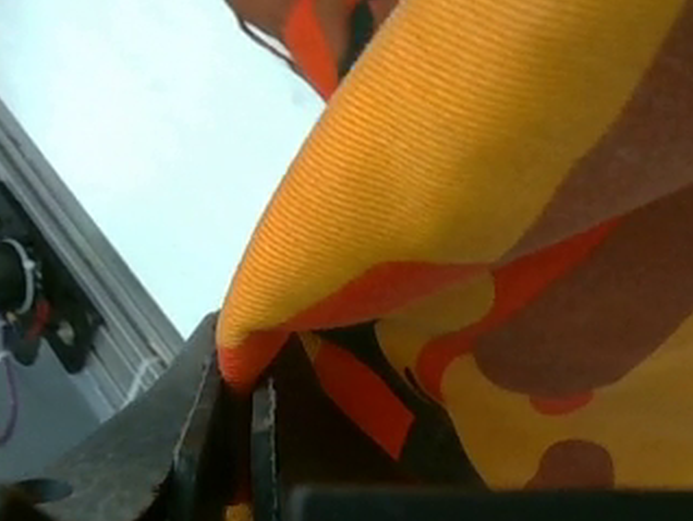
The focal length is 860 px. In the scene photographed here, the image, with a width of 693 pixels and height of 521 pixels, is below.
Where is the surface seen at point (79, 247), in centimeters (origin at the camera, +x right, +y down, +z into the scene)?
(-22.1, -1.1, 69.2)

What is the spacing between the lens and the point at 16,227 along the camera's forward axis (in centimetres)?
75.3

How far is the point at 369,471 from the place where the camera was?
0.273 feet

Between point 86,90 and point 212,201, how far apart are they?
0.172 meters

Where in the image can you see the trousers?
[635,97]

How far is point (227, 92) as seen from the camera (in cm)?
54.8

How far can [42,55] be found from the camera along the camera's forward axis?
69.5cm

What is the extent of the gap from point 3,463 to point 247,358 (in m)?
0.811

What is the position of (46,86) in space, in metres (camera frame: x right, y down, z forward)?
(-0.252, -0.147, 0.698)

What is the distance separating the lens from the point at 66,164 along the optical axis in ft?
2.270

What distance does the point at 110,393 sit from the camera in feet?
2.262

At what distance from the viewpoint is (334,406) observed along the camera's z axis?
0.101 meters

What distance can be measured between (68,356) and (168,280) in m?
0.159

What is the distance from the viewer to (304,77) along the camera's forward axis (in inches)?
18.56
